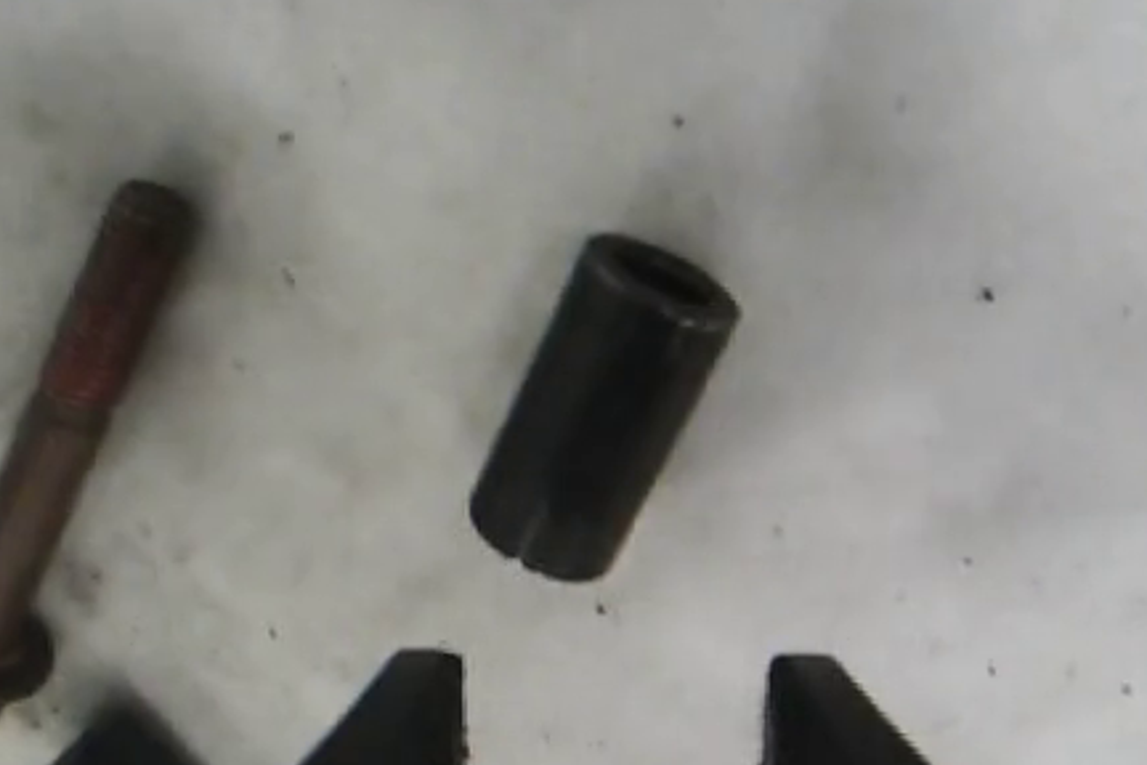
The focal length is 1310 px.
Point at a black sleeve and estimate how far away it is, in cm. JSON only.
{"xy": [606, 407], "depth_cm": 13.5}
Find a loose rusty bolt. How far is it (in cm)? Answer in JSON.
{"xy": [35, 452], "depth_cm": 16.0}
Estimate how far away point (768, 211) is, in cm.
14.1
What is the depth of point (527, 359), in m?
0.15
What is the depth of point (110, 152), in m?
0.16
